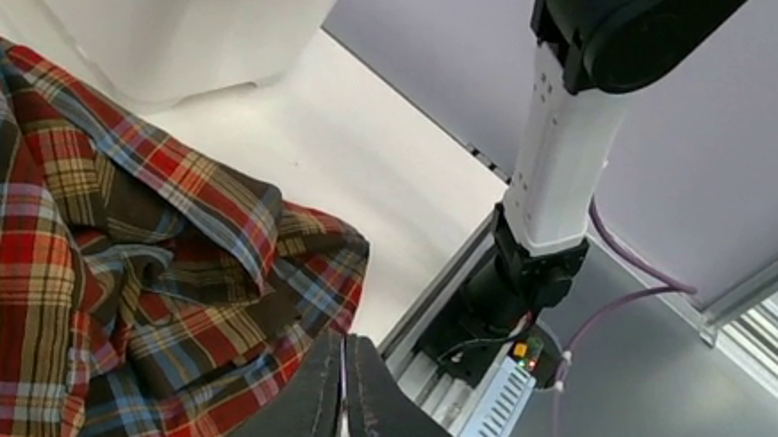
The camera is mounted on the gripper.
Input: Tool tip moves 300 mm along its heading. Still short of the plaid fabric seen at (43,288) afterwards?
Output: No
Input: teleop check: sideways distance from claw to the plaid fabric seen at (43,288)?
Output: 173 mm left
